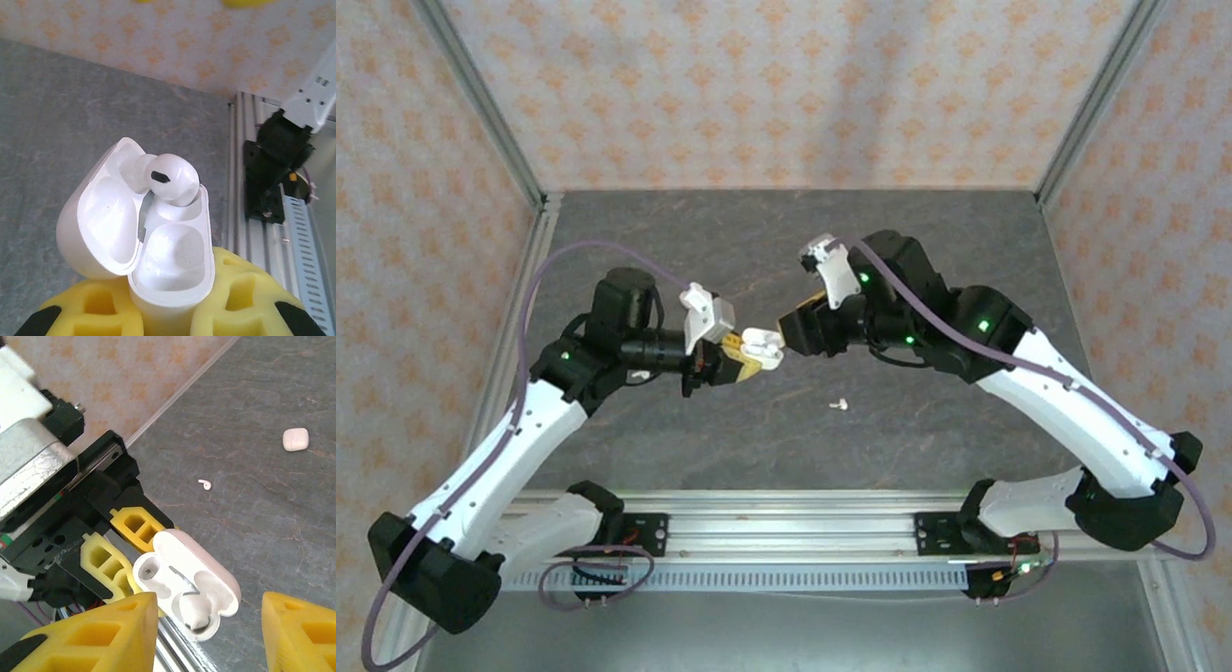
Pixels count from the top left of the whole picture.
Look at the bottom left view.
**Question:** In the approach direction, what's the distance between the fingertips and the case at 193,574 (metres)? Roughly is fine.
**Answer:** 0.05 m

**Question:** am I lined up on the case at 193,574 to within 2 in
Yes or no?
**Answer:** Yes

